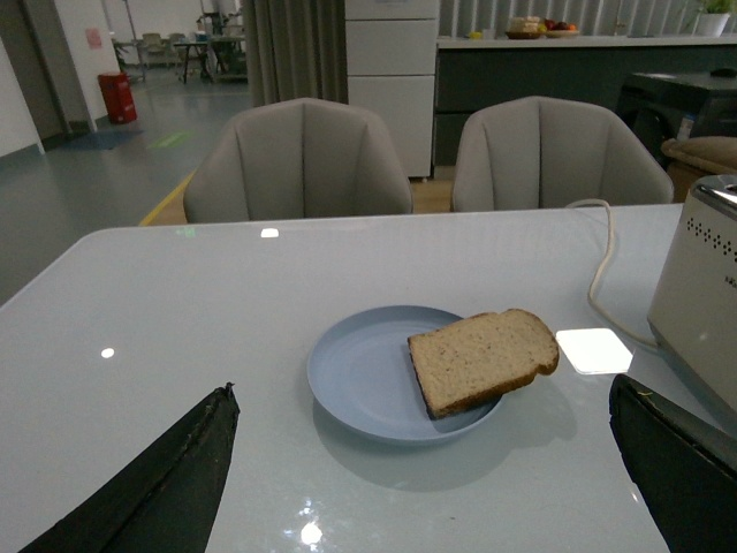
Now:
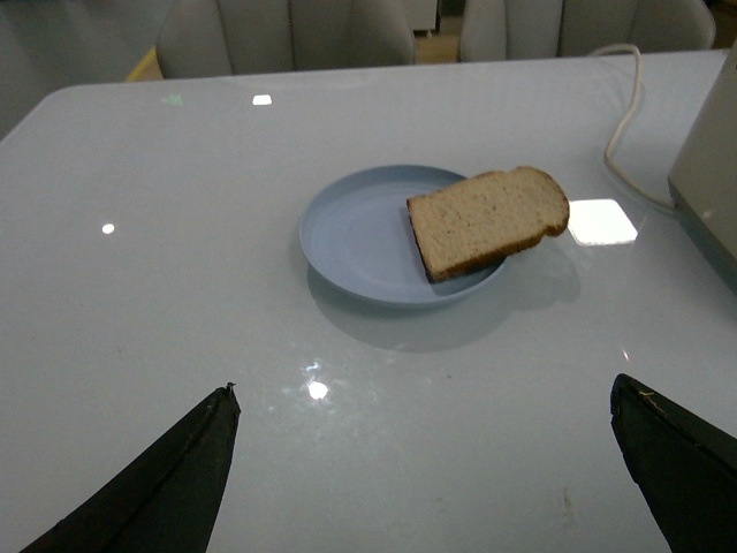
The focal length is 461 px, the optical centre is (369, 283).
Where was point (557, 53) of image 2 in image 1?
[539, 204]
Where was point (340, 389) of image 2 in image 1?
[343, 531]
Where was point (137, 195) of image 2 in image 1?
[155, 329]
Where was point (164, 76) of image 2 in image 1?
[188, 220]
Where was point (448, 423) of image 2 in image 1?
out of view
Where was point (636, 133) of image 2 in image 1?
[615, 275]
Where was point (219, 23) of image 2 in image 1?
[240, 176]
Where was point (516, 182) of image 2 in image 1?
[508, 323]
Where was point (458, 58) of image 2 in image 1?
[452, 207]
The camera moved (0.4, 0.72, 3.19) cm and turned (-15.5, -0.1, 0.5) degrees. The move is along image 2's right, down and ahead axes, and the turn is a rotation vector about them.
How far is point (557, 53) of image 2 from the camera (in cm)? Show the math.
Same point in image 1: (539, 204)
Lens distortion: small
With the camera's turn undone = (539, 204) rotated by (15.5, 0.1, -0.5) degrees = (554, 64)
Parallax in y = 64 - 53 = 11 px
Pixels from centre = 64 - 283 = -219 px
Depth = (focal length × move down - pixels from centre × move ahead) / parallax = (461 × 0.72 - (-219) × 3.19) / 11 = (331.92 - (-698.61)) / 11 = 1030.53 / 11 = 93.7 cm
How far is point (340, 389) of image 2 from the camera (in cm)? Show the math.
Same point in image 1: (343, 531)
Lens distortion: small
With the camera's turn undone = (343, 531) rotated by (15.5, 0.1, -0.5) degrees = (348, 388)
Parallax in x = 348 - 340 = 8 px, too small to triangulate
Estimated depth ≈ 33.7 cm
